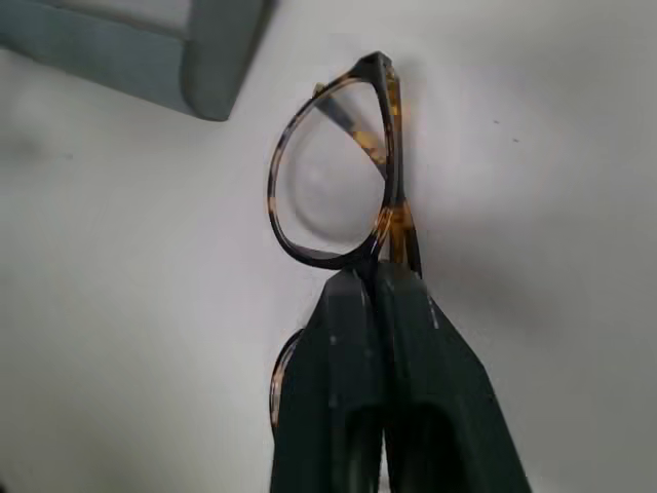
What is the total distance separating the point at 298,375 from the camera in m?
0.063

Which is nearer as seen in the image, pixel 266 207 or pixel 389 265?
pixel 389 265

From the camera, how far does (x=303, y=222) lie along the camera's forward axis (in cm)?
12.9

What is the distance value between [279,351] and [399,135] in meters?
0.075

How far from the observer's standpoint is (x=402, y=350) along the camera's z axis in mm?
63

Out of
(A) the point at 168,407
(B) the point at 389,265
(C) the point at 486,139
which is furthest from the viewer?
(A) the point at 168,407

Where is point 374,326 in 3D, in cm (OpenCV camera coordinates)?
(0.9, 1.4, 6.9)

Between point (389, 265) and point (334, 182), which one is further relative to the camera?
point (334, 182)

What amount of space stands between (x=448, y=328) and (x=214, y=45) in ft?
0.394

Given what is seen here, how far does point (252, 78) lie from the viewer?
147 millimetres

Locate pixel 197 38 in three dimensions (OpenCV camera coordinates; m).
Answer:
(-0.041, -0.067, 0.130)

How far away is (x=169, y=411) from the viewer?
14.3 centimetres

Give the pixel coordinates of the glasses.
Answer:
(329, 195)

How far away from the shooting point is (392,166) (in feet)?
0.357

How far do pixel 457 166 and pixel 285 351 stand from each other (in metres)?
0.075

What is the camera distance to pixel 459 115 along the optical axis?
11.2 centimetres

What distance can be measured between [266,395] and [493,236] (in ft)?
0.275

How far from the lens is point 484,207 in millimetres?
107
